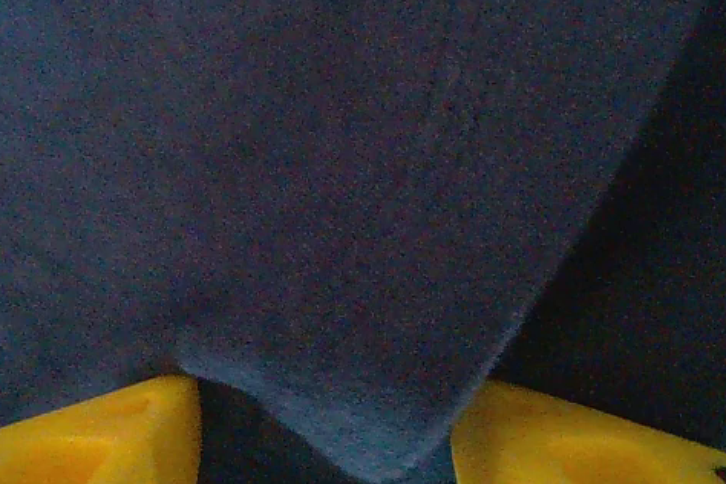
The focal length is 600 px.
sideways and up-down end effector shift to the navy cloth at (291, 123): left by 0 cm and up by 4 cm
